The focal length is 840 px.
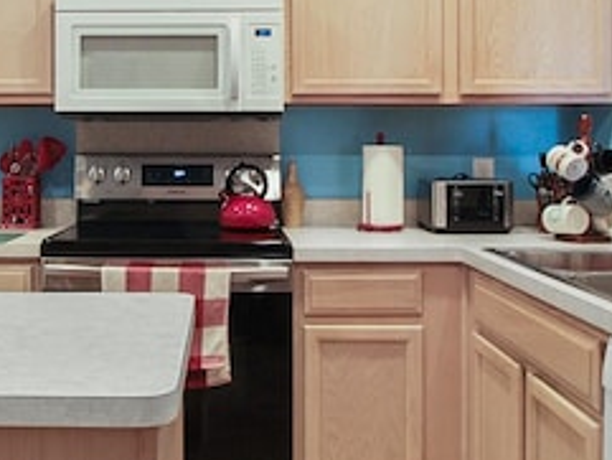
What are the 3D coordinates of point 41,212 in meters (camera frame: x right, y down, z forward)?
(-0.98, -0.06, 3.03)

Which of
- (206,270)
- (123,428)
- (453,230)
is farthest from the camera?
(453,230)

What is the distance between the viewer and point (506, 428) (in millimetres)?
2317

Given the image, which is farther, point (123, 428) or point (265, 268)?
point (265, 268)

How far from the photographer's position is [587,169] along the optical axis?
277cm

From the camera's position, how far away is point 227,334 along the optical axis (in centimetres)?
246

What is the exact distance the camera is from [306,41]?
2755 millimetres

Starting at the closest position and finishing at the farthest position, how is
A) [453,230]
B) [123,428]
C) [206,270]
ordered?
[123,428] < [206,270] < [453,230]

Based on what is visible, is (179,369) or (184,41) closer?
(179,369)

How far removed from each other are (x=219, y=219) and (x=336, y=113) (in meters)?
0.59

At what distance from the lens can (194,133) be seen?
2999mm

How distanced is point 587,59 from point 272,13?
3.44 ft

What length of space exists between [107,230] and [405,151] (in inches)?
44.2

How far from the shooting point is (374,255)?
256cm

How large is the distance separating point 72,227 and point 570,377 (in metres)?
1.72

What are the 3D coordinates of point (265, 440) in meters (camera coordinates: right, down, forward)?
(-0.13, 0.60, 2.57)

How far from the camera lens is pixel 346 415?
262 cm

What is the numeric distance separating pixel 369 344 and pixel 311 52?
946mm

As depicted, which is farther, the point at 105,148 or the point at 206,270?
the point at 105,148

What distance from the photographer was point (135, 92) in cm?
266

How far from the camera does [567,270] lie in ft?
7.61

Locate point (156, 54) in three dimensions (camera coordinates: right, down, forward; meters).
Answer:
(-0.49, -0.57, 2.66)

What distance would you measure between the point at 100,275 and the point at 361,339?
2.60 feet
